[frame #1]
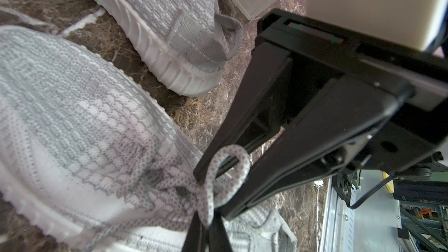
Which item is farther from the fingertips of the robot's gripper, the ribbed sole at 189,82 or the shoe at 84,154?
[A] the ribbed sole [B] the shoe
[A] the ribbed sole
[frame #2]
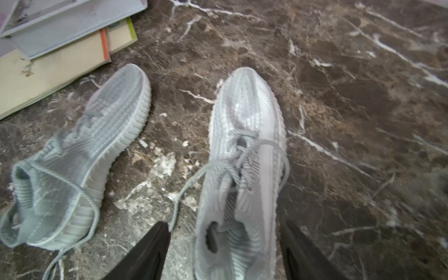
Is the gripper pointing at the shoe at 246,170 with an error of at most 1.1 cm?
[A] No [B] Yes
[A] No
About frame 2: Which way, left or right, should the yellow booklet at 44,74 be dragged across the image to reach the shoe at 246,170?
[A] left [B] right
[B] right
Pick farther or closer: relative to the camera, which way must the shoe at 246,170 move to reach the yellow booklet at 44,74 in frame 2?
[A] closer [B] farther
[B] farther
